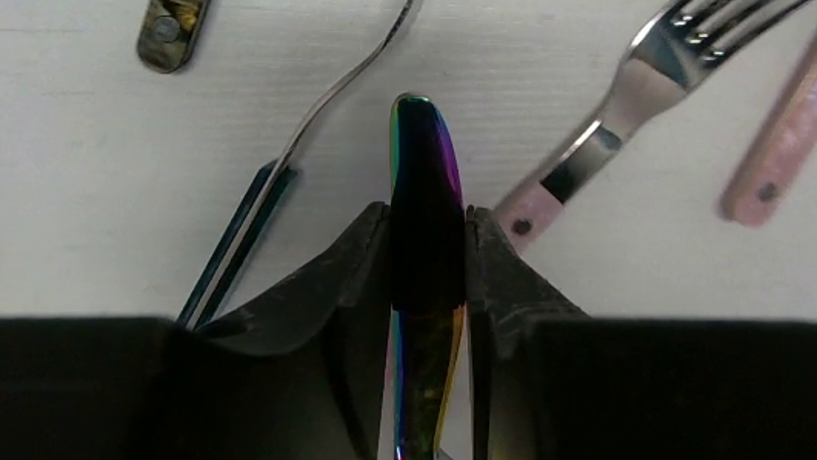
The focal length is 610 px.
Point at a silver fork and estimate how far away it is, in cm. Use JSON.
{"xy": [696, 36], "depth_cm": 16.8}
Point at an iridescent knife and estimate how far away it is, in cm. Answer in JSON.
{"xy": [425, 213], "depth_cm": 13.0}
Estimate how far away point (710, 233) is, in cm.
18.7
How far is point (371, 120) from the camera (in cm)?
16.7
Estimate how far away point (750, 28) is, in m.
0.170
